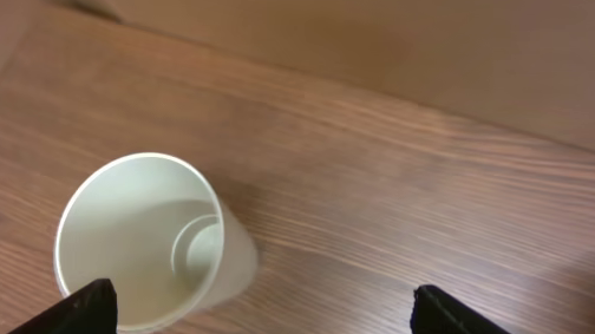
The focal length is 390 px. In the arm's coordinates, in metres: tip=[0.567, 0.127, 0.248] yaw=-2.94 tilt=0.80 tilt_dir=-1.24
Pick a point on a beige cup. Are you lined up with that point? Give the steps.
Beige cup: at (181, 228)
Spot straight below the gripper: (302, 298)
Offset right in the image ≈ -0.104 m
Offset up in the image ≈ 0.058 m
Image right, in the arm's axes = (cos(yaw), sin(yaw)) = (cos(-2.94), sin(-2.94)) = (-0.980, -0.200)
Image up, in the arm's axes = (-sin(yaw), cos(yaw)) = (0.200, -0.980)
Move = offset right × image right + offset up × image up = -0.104 × (-0.980, -0.200) + 0.058 × (0.200, -0.980) = (0.114, -0.036) m
New position = tip + move = (0.567, 0.127) + (0.114, -0.036) = (0.681, 0.091) m
Length of the move = √(0.114² + (-0.036)²) = 0.120 m
Lined up (within 0.02 m)? 0.120 ≥ 0.02, so no
